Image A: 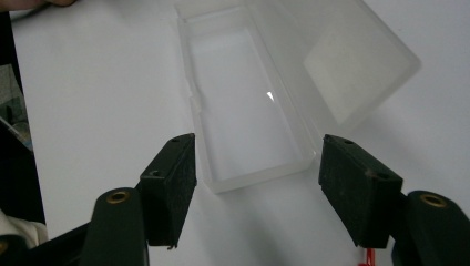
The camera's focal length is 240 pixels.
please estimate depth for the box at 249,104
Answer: 7.9 inches
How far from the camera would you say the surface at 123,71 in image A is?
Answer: 9.5 inches
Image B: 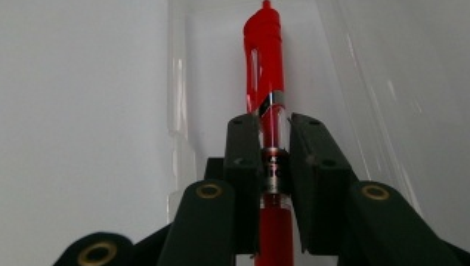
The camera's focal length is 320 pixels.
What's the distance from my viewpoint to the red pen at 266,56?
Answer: 4.5 inches
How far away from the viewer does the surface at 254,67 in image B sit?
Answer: 4.6 inches
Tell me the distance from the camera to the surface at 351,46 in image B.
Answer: 5.6 inches
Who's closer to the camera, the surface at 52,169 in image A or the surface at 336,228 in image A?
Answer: the surface at 336,228 in image A
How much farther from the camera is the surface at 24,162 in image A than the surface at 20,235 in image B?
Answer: 7.2 inches
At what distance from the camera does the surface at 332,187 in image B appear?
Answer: 2.8 inches
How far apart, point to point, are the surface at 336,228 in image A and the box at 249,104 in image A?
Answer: 4.3 inches
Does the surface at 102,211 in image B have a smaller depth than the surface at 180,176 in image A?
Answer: nope
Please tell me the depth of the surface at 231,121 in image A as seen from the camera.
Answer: 7.6 inches
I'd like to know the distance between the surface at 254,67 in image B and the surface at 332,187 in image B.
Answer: 2.4 inches
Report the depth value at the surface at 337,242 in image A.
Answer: 5.5 inches
